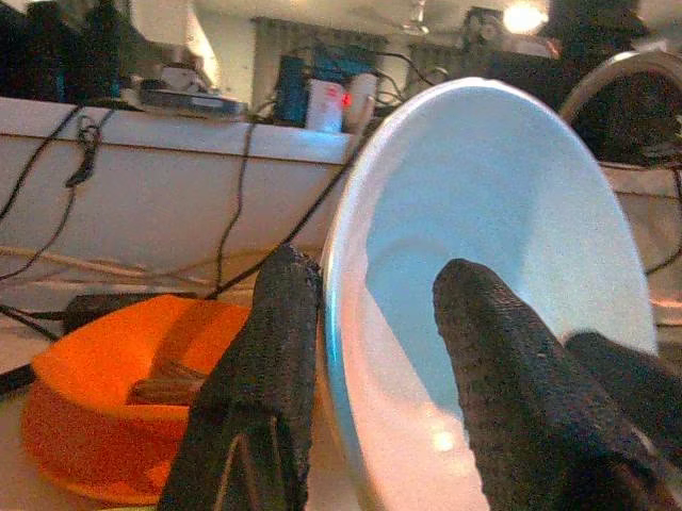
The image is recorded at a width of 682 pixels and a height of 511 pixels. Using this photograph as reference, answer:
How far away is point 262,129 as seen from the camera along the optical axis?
0.482 m

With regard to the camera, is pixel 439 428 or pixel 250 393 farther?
pixel 439 428

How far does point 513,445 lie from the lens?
6.3cm

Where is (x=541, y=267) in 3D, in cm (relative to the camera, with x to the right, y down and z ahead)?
(8.2, 0.3, 18.1)

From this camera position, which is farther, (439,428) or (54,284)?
(54,284)

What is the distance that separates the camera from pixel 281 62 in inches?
21.05

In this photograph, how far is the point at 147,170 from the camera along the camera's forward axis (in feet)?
1.570

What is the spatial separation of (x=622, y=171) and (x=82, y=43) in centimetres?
68.5

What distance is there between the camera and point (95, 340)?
1.157ft

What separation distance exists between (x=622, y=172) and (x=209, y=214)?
0.538 meters

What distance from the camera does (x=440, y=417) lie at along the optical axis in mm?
143

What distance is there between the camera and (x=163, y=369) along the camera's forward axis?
389 mm

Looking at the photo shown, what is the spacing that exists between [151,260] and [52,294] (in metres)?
0.116

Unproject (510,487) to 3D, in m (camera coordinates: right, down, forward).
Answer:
(0.024, 0.033, 0.064)

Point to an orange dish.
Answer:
[117,400]

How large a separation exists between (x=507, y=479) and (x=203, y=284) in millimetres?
493

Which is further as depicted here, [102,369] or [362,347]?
[102,369]

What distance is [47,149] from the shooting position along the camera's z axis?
0.455 meters
